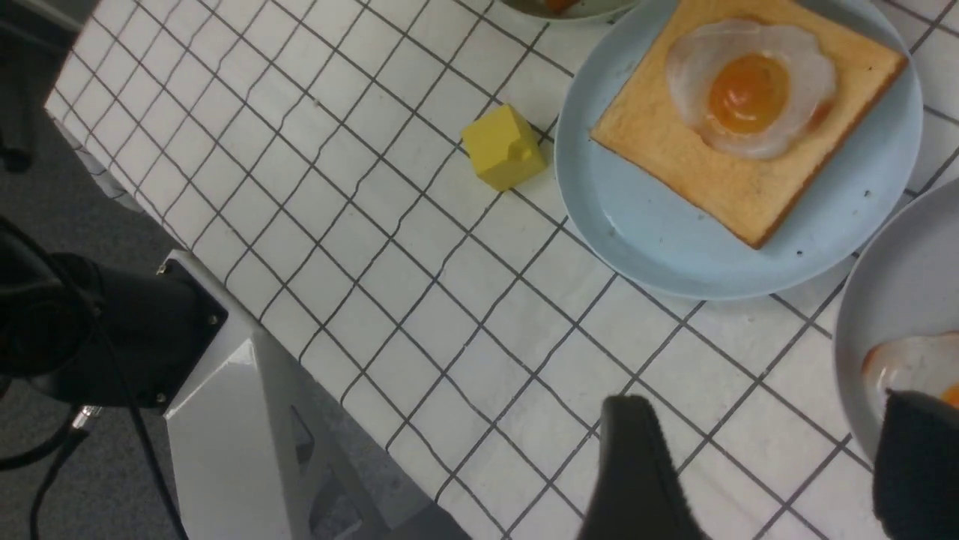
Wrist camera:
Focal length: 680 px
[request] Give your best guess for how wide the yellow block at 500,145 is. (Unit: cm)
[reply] The yellow block at 500,145: about 4.4 cm.
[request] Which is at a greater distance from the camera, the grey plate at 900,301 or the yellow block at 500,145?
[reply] Looks like the yellow block.
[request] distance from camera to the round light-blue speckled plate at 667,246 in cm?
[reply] I'd say 38.8 cm.
